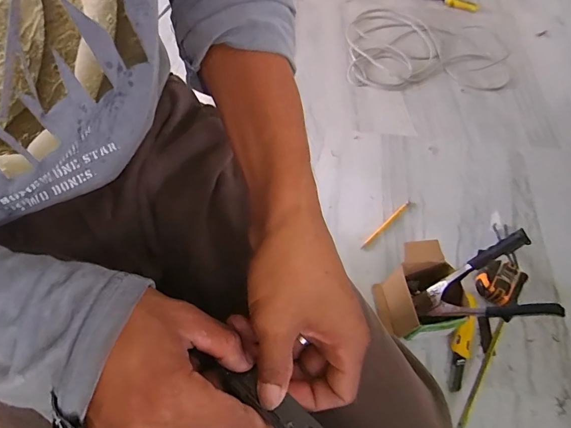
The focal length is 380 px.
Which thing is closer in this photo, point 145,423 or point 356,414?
point 145,423

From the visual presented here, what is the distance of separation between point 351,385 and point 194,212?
173mm

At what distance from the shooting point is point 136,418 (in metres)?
0.174

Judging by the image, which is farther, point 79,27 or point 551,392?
point 551,392

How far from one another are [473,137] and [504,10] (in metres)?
0.707

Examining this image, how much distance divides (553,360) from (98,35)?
3.116 ft

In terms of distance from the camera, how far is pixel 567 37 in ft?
4.988

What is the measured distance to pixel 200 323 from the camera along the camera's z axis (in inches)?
8.63

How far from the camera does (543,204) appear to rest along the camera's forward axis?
3.332ft

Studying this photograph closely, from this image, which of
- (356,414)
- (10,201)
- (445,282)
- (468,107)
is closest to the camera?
(10,201)

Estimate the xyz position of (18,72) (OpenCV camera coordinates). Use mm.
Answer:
(-129, -69, 175)

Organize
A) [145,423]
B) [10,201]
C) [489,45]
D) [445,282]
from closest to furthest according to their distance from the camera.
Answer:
[145,423]
[10,201]
[445,282]
[489,45]

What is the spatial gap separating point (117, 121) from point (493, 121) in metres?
1.173

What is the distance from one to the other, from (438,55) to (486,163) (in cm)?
42.4

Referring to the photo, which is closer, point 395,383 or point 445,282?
point 395,383

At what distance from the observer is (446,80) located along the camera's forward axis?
1.233m

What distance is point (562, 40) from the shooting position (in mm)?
1508

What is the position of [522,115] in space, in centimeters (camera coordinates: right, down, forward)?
(69.2, -28.9, 118.9)

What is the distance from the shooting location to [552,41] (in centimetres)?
148.1

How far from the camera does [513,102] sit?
121.0cm

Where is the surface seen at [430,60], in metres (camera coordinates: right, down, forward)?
(0.461, -0.497, 1.281)

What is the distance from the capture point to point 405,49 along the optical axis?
1.285m

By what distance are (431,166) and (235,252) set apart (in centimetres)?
86.7
